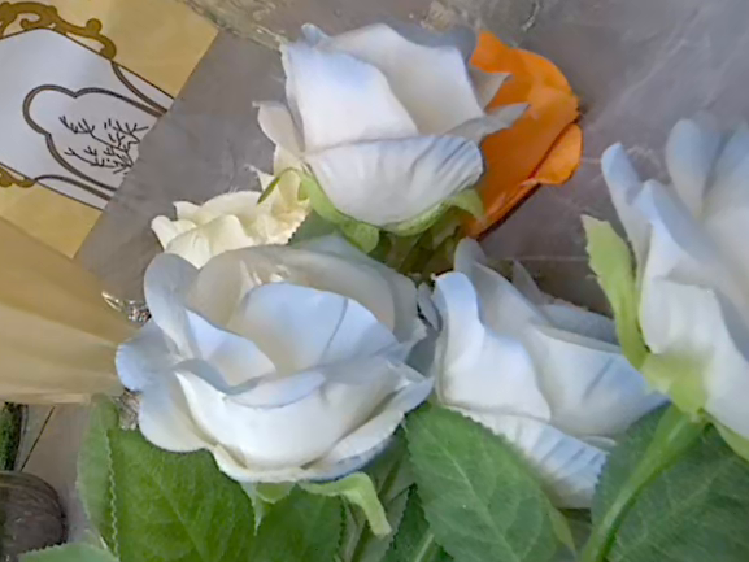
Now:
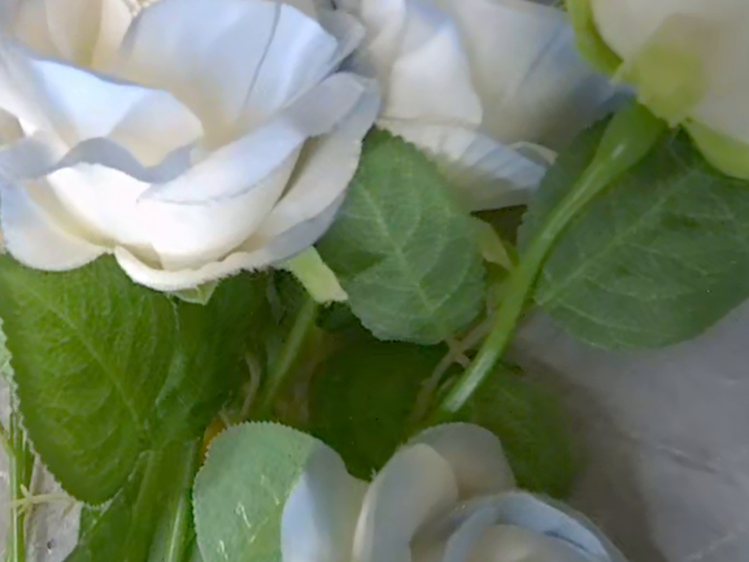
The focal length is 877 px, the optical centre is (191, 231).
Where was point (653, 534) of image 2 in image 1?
out of view
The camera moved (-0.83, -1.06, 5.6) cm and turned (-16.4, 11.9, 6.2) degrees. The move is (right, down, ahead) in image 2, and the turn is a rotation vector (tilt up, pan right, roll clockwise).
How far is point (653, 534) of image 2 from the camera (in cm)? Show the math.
Same point in image 1: out of view, so can't triangulate
Estimated depth ≈ 17.1 cm
